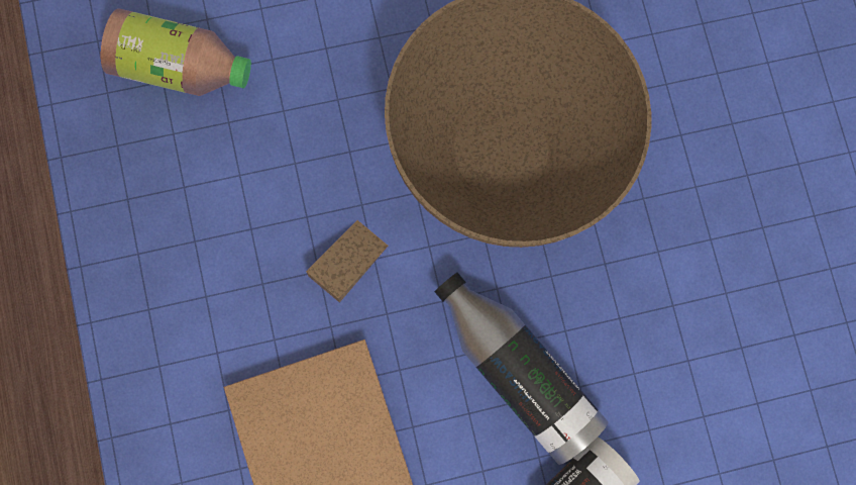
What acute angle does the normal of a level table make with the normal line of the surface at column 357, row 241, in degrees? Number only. 25
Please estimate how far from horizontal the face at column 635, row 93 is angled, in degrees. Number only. 81
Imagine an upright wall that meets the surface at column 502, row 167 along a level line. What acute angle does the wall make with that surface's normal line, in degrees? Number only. 0
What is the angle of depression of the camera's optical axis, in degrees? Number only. 80
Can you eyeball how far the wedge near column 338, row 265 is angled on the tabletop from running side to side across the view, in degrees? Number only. 50
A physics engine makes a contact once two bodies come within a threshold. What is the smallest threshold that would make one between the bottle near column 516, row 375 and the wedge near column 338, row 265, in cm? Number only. 7
